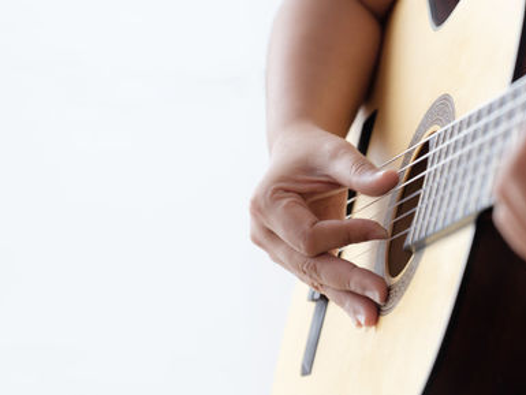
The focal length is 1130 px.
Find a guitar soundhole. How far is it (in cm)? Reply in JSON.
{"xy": [406, 213], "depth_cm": 78.0}
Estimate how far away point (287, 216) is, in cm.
85.0
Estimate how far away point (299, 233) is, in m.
0.841
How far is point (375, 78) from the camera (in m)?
1.021
